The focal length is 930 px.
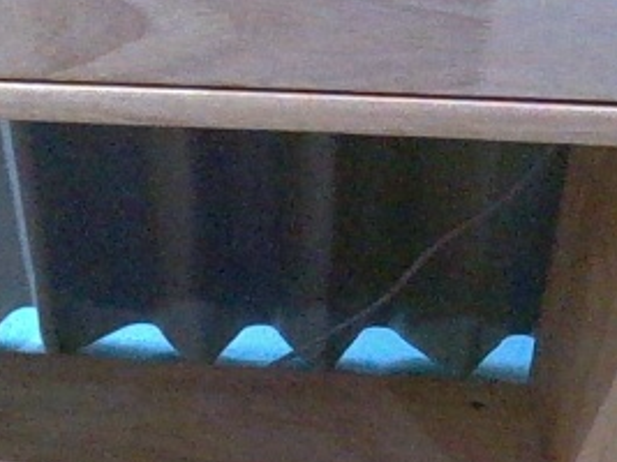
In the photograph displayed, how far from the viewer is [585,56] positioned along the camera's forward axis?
42.6 centimetres

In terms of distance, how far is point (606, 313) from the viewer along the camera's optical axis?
0.57 m

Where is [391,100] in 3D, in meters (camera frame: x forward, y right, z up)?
(0.435, 0.038, 0.058)

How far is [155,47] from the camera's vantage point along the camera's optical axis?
0.43m

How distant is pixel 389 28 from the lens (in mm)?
425

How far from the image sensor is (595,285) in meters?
0.61

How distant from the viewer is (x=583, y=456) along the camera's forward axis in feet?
2.01

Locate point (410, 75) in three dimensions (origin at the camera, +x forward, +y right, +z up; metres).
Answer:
(0.430, 0.045, 0.069)

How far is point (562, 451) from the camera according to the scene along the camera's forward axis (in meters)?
0.67

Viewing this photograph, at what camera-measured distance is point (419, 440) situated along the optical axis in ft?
2.50

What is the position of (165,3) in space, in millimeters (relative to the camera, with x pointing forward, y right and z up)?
(430, -65, 101)

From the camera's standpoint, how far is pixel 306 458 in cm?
73.5
